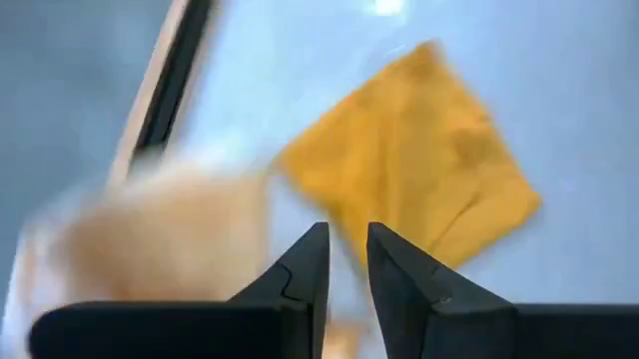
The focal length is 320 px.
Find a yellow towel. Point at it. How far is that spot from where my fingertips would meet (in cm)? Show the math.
Where the fingertips would meet: at (351, 238), depth ≈ 11.0 cm
Yellow towel: at (400, 163), depth ≈ 31.1 cm
Forward = object depth - fingertip depth = 31.1 - 11.0 = 20.1 cm
Right of the fingertips ≈ 6.6 cm
Down from the fingertips ≈ -3.8 cm
Distance = √(forward² + right² + down²) = √(20.1² + 6.6² + (-3.8)²) = 21.5 cm
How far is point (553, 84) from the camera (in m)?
0.379
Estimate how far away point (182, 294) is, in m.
0.284
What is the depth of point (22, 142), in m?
1.097
